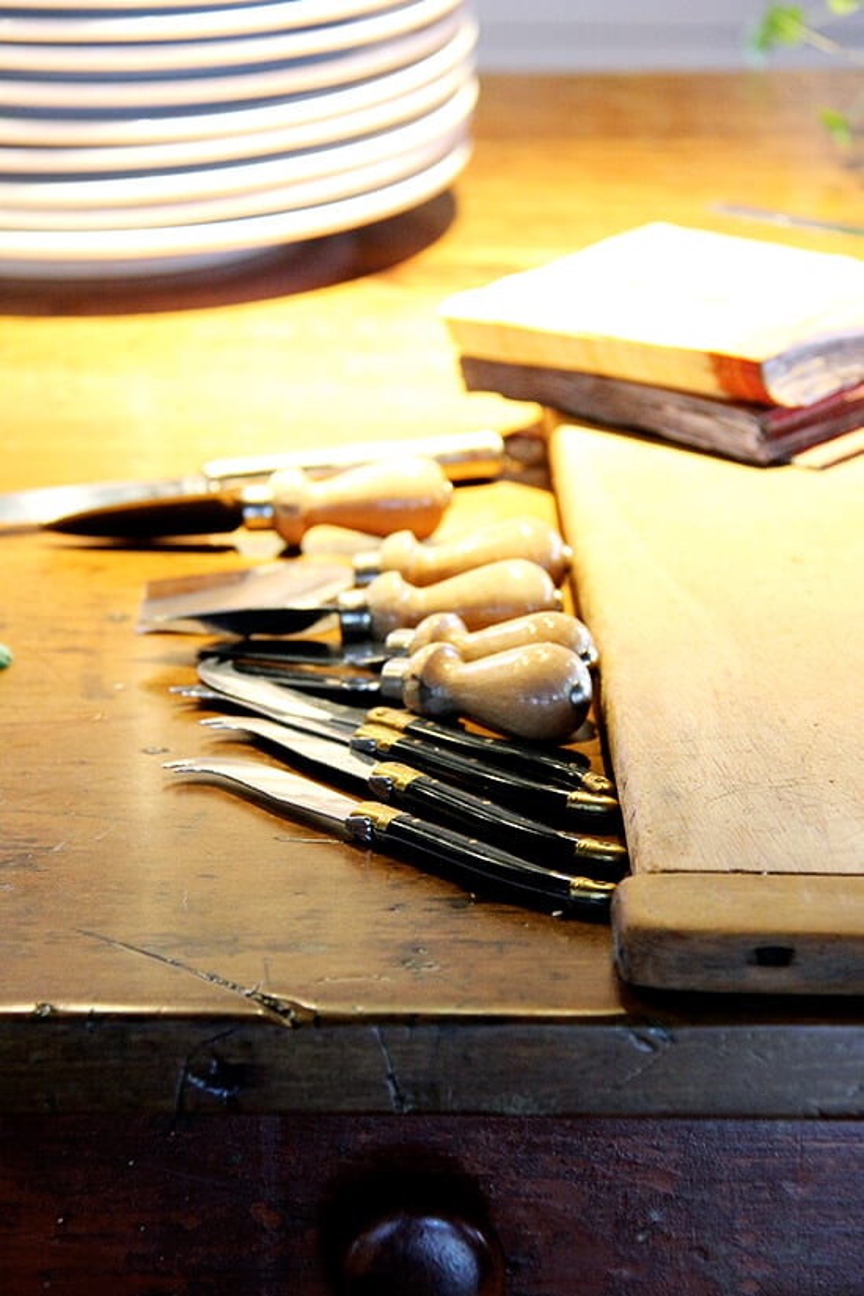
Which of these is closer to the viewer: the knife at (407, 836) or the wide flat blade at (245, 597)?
The knife, by the look of it.
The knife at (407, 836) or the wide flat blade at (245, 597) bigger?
It's the knife.
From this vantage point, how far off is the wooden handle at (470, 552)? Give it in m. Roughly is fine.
Approximately 0.91 m.
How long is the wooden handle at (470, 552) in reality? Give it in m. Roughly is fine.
Probably 0.08 m.
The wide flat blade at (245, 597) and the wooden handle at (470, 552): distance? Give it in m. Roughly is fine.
~0.08 m
